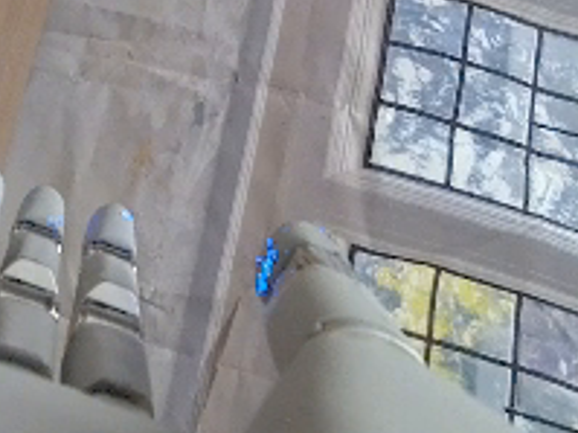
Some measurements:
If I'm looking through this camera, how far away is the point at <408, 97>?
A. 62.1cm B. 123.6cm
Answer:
A. 62.1cm
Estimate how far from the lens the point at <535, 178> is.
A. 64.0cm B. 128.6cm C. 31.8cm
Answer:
A. 64.0cm
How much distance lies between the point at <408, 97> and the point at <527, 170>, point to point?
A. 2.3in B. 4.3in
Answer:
B. 4.3in
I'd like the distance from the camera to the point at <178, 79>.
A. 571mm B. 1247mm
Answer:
A. 571mm
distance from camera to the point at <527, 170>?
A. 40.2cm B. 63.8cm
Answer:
B. 63.8cm
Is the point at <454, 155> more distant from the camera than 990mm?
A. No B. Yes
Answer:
A. No
